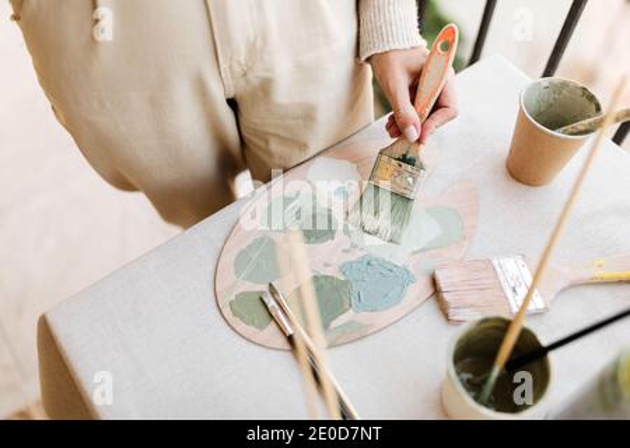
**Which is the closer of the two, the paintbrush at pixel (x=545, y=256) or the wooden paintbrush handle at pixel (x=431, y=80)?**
The paintbrush, I think.

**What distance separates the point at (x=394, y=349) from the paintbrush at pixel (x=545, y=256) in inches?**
Straight line: 7.7 in.

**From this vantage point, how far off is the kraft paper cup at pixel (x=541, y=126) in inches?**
Somewhere near 32.2 in.

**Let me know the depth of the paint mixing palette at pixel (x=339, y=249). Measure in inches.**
32.7 in or so.

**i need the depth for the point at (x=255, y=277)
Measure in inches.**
32.2 in.

